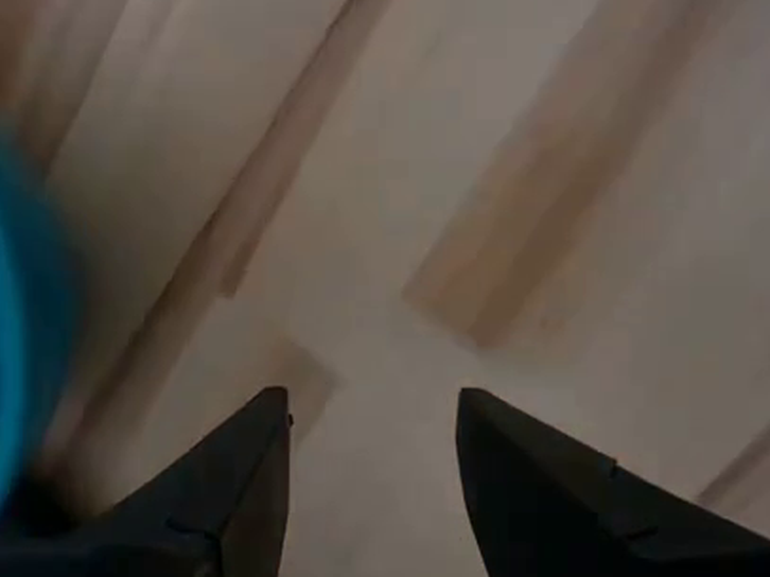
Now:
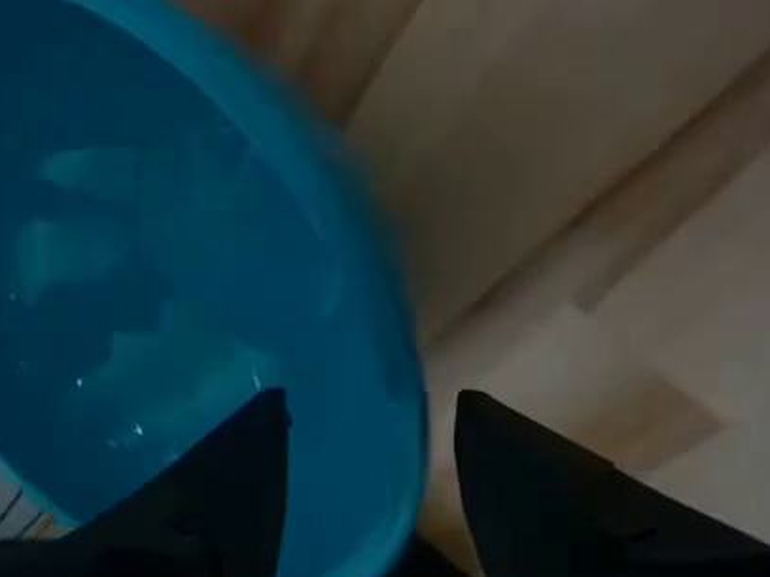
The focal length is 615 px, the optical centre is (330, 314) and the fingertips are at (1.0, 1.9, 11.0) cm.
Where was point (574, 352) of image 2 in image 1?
[228, 335]
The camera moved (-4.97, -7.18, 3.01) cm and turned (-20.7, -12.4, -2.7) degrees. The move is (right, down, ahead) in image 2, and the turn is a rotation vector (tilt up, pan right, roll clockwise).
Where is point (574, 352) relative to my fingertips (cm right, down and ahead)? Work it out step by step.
In image 1: (228, 335)
Lens distortion: small
With the camera's turn undone = (228, 335) rotated by (20.7, 12.4, 2.7) degrees = (366, 104)
Shift in y = 104 − 352 = -248 px
Pixels from centre = 104 − 314 = -210 px
Depth = (focal length × move down − pixels from centre × move ahead) ÷ shift = (615 × (-7.18) − (-210) × 3.01) ÷ (-248) = (-4415.7 − (-632.1)) ÷ (-248) = -3783.6 ÷ (-248) = 15.3 cm
Right of the camera = (x − centre x) × depth ÷ focal length = (574 − 330) × 15.3 ÷ 615 = 6.1 cm
Down from the camera = (y − centre y) × depth ÷ focal length = (352 − 314) × 15.3 ÷ 615 = 0.9 cm
Offset = (right, down, depth) − fingertips = (6.1, 0.9, 15.3) − (1.0, 1.9, 11.0) = (5.1, -1.0, 4.3) cm
Between the fingers? no
